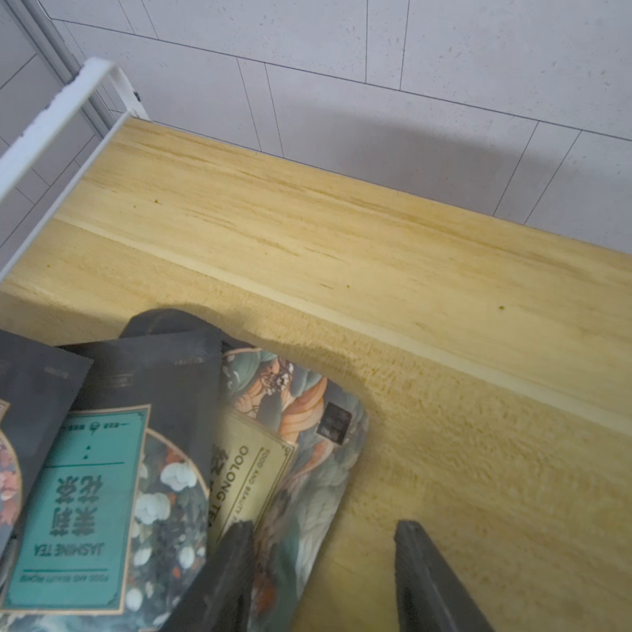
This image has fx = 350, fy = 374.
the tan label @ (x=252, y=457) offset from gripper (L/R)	left 2 cm
